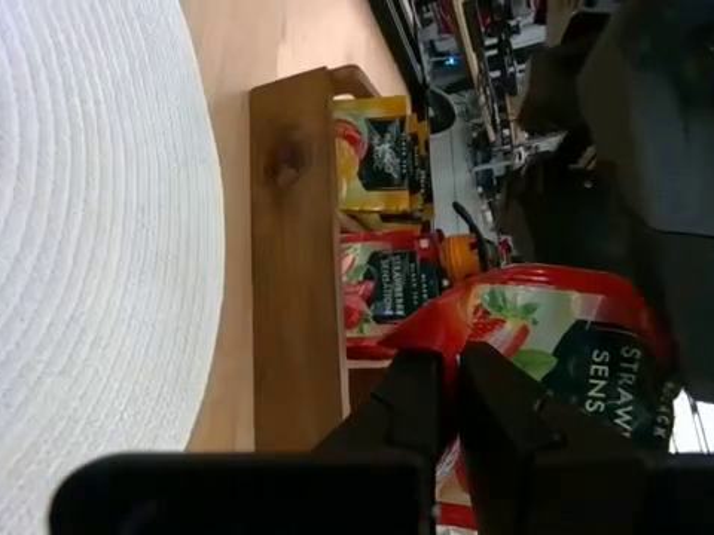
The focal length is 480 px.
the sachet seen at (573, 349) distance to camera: 9.8 cm
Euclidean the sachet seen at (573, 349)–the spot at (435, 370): 3.5 cm
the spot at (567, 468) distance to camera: 4.8 cm
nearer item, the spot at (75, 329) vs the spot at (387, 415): The spot at (387, 415)
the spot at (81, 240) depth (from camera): 16.4 cm
